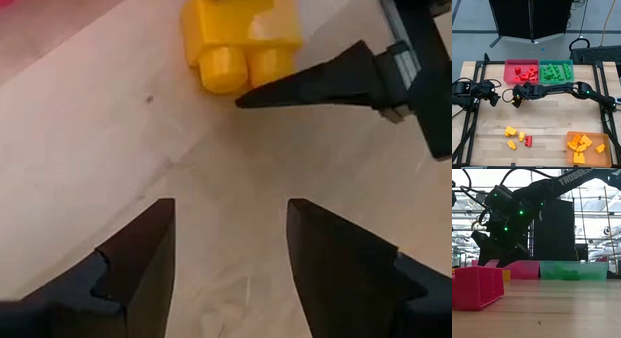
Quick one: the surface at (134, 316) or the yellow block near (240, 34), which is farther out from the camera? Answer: The yellow block near (240, 34).
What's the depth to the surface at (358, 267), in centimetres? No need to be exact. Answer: 7cm.
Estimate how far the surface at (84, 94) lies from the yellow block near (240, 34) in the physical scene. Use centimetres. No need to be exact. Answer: 10cm.
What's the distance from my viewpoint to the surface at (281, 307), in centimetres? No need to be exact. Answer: 25cm.
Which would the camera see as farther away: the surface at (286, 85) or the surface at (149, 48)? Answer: The surface at (149, 48).
